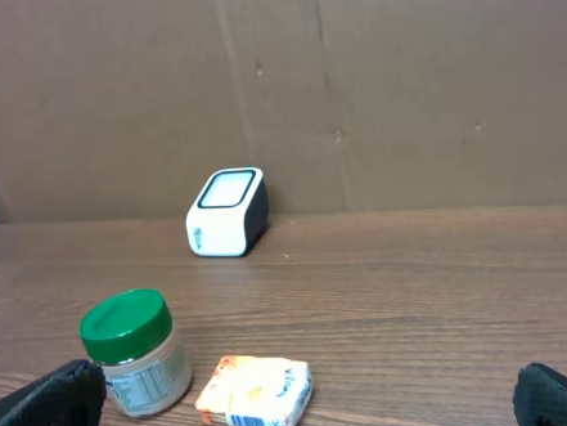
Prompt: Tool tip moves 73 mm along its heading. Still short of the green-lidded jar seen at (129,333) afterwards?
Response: yes

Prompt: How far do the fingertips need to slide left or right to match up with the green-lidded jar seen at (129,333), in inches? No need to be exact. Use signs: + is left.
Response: 5

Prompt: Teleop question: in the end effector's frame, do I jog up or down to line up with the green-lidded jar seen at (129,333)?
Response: down

